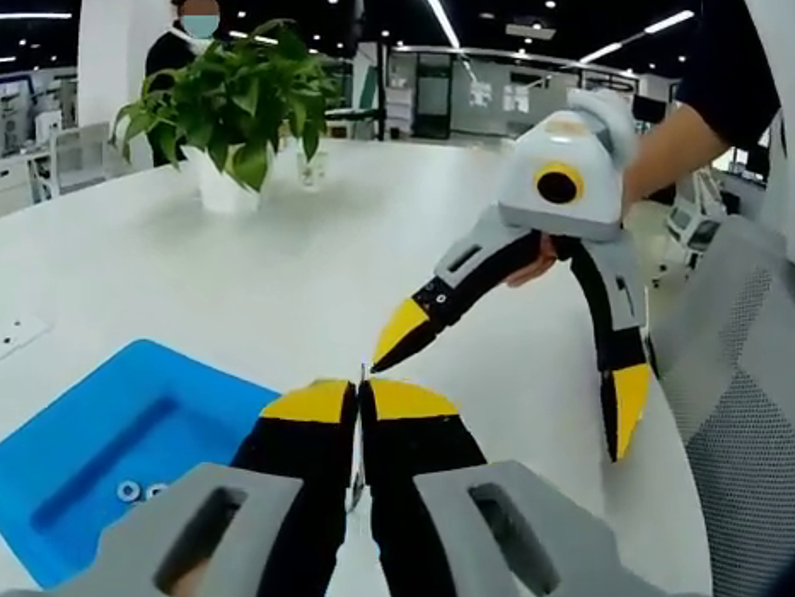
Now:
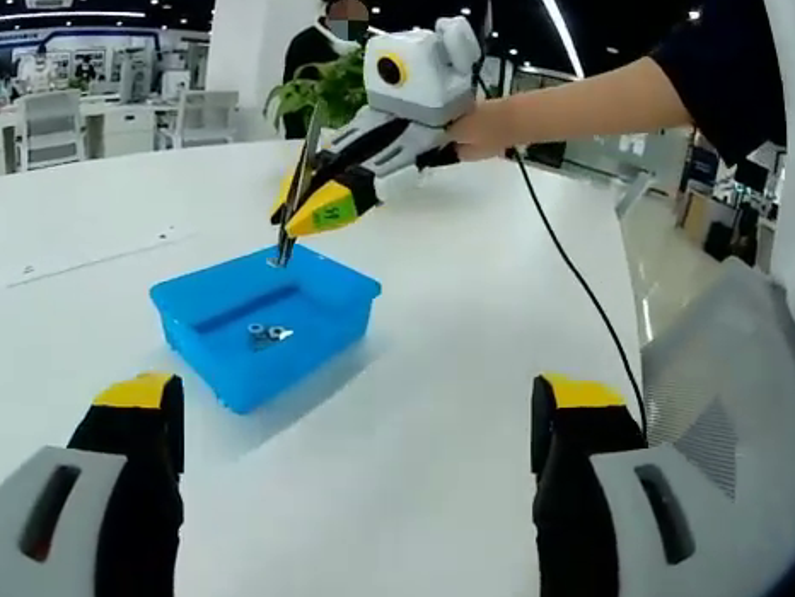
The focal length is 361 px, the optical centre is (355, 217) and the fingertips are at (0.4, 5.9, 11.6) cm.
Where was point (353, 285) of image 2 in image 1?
[242, 397]
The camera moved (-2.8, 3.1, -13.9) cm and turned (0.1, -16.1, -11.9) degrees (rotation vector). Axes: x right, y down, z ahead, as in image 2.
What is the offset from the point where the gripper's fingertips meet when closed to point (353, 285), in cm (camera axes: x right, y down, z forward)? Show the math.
Same point in image 1: (242, 397)
Lens distortion: too large to triangulate
Depth by eye ~ 33.3 cm
Right of the camera = (x - centre x) * depth / focal length = (353 - 355) * 33.3 / 361 = -0.2 cm
Down from the camera = (y - centre y) * depth / focal length = (285 - 217) * 33.3 / 361 = 6.3 cm
From the fingertips = (right, down, depth) - fingertips = (-0.2, 6.3, 33.3) - (0.4, 5.9, 11.6) = (-0.6, 0.4, 21.7) cm
Would closing now pinch that exact spot? no
